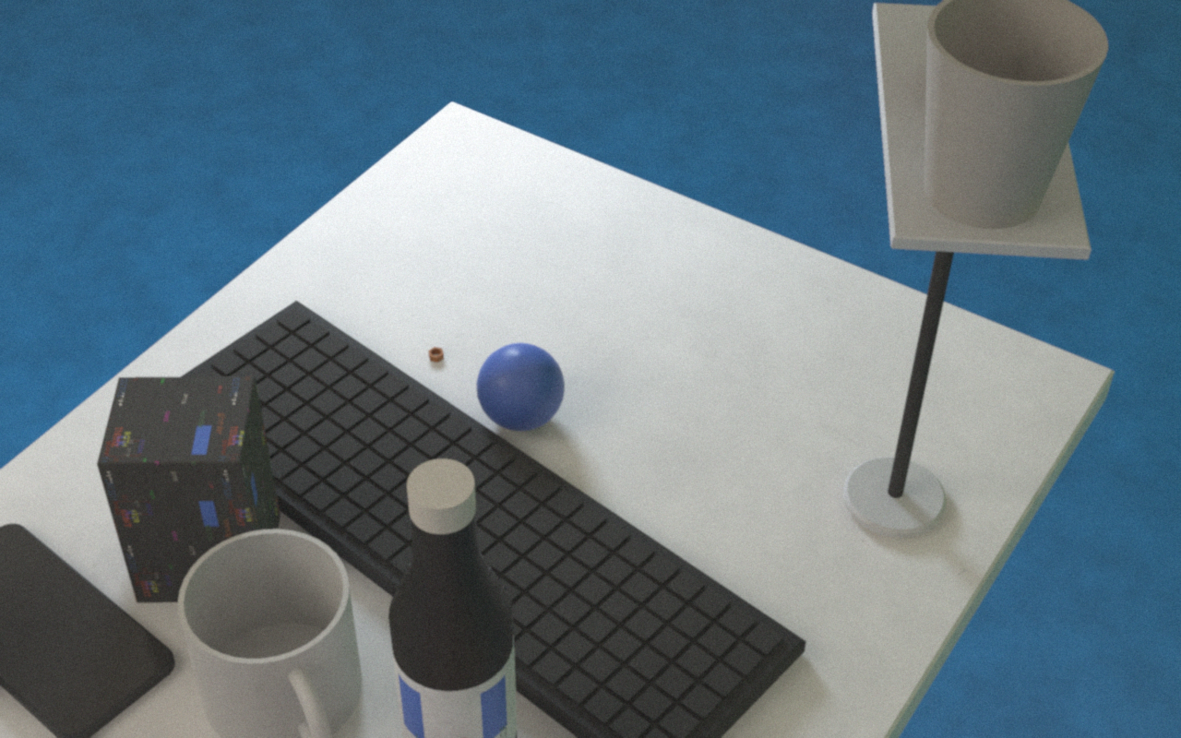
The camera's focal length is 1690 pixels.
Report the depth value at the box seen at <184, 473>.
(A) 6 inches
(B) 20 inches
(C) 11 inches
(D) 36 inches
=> D
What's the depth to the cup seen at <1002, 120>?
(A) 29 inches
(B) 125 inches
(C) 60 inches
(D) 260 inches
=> A
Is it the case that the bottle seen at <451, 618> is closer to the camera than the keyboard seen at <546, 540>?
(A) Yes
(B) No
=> A
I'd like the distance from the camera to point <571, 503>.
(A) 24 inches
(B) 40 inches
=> B
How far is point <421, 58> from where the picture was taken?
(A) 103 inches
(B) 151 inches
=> A
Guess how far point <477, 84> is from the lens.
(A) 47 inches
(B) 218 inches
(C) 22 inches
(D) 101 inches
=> D
